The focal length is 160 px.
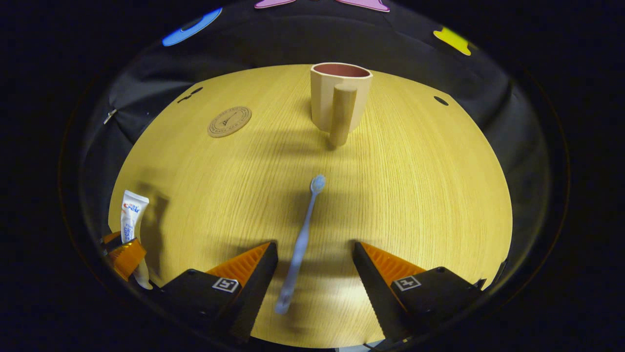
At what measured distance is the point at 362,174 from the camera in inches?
7.15

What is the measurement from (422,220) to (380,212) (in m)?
0.060

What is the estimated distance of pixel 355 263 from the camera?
5.04 inches

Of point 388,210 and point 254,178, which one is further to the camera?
point 254,178

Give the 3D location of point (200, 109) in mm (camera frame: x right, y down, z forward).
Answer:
(-281, -201, 279)

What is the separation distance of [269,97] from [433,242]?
0.395m

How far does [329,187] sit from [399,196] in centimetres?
8.5

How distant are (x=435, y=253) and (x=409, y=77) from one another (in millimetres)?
588

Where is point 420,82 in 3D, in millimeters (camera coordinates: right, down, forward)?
(388, -402, 354)

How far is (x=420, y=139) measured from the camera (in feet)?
0.697

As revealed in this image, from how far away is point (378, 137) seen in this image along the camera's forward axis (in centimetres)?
21.2

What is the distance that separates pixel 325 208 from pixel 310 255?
0.059 metres

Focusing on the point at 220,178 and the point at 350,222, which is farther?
the point at 220,178

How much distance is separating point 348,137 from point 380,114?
0.328 feet

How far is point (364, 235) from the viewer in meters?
0.147

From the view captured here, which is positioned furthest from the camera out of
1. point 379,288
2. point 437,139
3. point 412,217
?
point 437,139

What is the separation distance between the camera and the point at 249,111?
9.81 inches

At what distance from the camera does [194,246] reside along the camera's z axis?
137 mm

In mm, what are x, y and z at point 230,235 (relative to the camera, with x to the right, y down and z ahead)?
(-92, 69, 148)

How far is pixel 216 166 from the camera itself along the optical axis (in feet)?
0.630

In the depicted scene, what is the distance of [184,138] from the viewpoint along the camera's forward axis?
0.230 m

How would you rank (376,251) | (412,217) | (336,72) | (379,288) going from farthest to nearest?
(336,72) → (412,217) → (376,251) → (379,288)
